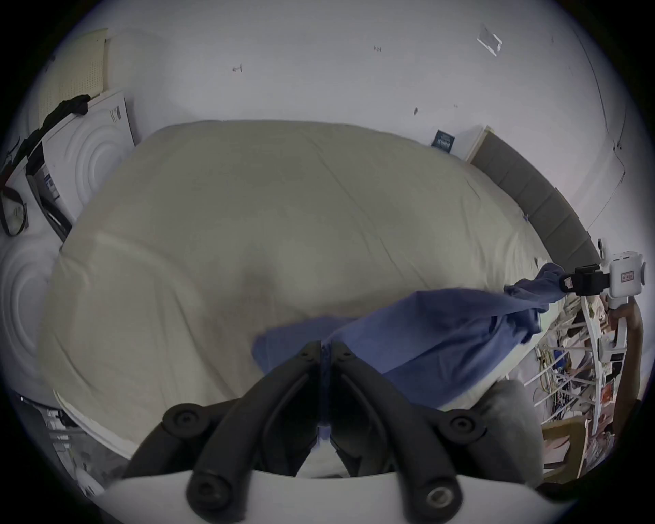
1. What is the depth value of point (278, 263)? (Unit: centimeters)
29.1 centimeters
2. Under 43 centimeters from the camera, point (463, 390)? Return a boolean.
True
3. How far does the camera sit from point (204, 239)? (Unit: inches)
11.3 inches
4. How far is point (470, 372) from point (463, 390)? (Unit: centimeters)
3.4 centimeters
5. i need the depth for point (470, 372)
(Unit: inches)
9.0 inches
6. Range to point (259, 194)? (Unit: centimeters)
37.4 centimeters
